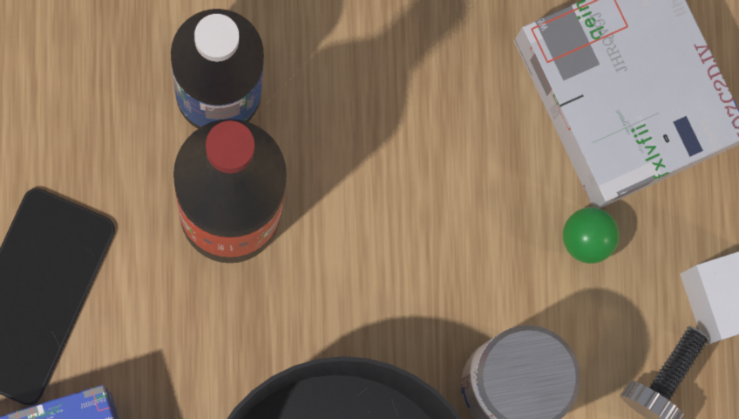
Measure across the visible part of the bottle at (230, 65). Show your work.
Real size ≈ 6.3 cm
Edges: (173, 72), (263, 61)
Size in pixels = √((263 - 173)² + (72 - 61)²) = 91 px
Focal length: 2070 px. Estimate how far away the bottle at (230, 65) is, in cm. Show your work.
Depth = focal length · real size / size in pixels = 2070 · 6.3 / 91 = 143.3 cm
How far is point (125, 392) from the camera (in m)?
1.55
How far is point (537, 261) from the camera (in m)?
1.59
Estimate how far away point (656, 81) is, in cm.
156.1
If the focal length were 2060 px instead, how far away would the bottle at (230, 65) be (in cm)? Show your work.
Depth = focal length · real size / size in pixels = 2060 · 6.3 / 91 = 142.6 cm
